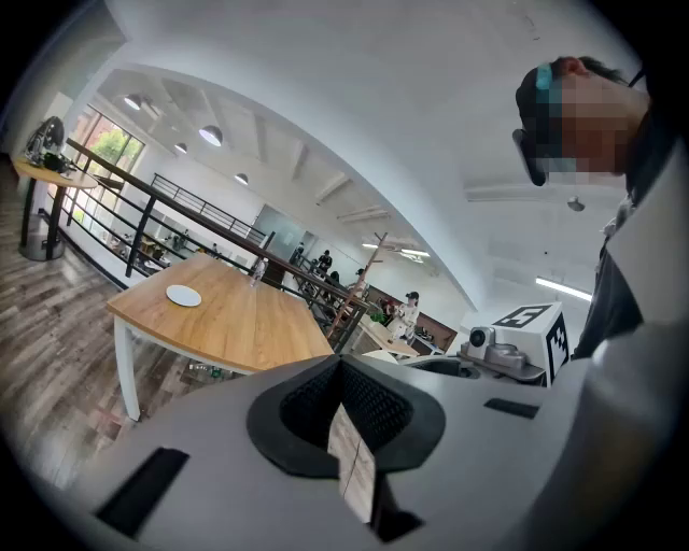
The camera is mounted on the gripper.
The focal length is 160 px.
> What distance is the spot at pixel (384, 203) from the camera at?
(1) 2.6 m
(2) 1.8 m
2
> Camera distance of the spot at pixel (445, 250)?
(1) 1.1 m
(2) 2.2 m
2
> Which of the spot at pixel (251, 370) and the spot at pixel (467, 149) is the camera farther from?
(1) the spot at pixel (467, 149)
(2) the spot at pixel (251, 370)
1
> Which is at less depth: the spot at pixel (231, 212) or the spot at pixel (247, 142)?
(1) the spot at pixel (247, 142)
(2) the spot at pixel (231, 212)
1
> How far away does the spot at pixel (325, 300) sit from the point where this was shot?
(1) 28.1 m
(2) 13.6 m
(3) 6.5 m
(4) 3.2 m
4
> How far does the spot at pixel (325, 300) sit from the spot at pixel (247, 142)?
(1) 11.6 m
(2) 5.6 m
2
